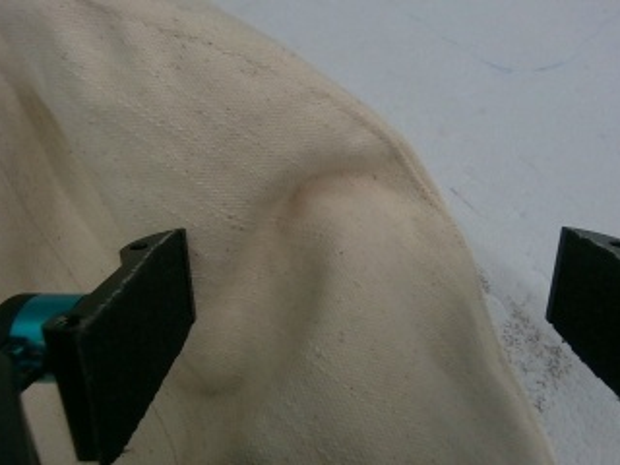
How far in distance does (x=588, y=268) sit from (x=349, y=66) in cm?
13.0

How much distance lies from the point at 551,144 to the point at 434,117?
0.048m

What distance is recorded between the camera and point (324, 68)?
0.179 meters

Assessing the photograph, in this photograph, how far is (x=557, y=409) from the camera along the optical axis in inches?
4.74

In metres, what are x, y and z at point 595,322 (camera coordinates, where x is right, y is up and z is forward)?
(0.058, -0.018, 0.083)

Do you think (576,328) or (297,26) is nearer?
(576,328)

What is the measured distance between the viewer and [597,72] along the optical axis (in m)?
0.187

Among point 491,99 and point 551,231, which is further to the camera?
point 491,99

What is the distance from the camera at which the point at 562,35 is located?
19.7cm

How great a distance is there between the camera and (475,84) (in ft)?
0.588

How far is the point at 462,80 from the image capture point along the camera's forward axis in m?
0.180

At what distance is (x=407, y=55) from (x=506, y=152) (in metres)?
0.062

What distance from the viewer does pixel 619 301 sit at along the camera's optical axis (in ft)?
0.250

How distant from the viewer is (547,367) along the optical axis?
4.95 inches

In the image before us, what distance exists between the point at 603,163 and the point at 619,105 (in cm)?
3.7

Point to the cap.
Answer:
(303, 281)

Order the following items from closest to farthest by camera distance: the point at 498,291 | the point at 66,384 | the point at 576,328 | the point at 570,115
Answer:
the point at 66,384
the point at 576,328
the point at 498,291
the point at 570,115

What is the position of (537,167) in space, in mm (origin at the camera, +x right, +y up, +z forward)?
(89, 25, 160)
